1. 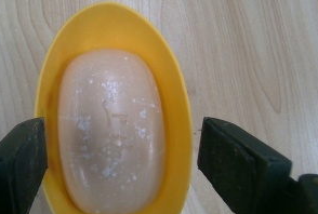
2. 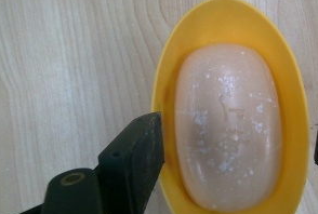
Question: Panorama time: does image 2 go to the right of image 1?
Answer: no

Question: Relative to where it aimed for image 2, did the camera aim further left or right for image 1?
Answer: right

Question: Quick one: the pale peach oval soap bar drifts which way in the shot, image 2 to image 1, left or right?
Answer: left

